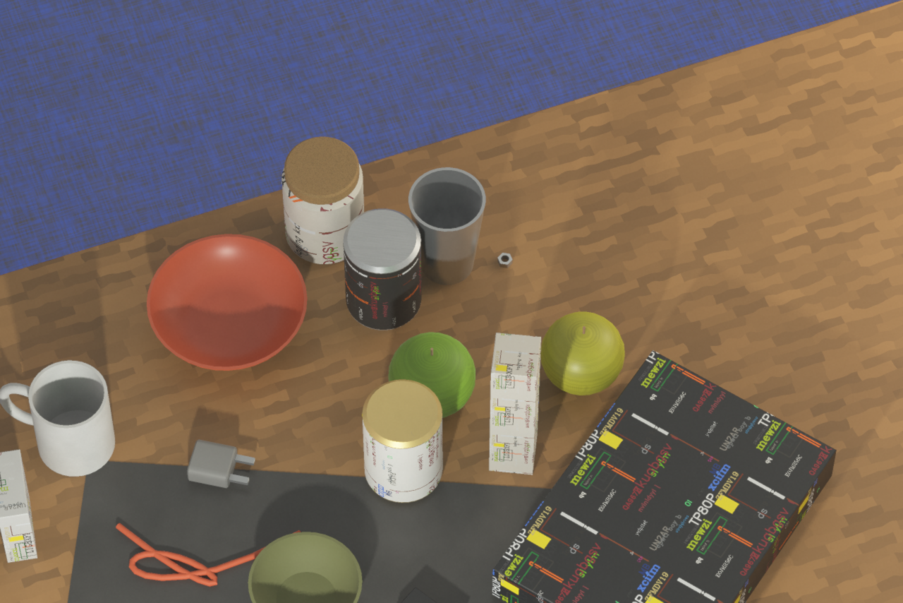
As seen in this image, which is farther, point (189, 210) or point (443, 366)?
point (189, 210)

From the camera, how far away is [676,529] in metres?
3.311

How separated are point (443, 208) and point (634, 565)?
430 millimetres

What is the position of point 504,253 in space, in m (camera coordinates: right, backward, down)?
(0.052, -3.527, -0.048)

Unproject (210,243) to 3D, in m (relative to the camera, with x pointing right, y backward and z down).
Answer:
(-0.236, -3.503, -0.056)

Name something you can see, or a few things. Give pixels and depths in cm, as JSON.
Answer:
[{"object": "bowl", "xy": [226, 301], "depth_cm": 350.0}, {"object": "mug", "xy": [67, 416], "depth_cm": 342.9}]

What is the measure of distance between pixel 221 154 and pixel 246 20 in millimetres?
207

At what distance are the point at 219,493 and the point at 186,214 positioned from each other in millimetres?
1027

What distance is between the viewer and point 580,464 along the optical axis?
3.348 m

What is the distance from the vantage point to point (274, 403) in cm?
344.3

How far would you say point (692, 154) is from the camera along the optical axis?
359.9cm

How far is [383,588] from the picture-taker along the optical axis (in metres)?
3.334

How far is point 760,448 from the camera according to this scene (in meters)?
3.357

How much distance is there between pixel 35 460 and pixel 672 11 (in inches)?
55.57

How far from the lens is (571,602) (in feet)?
10.728

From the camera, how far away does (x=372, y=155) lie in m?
4.415

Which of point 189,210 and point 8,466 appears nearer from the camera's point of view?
point 8,466
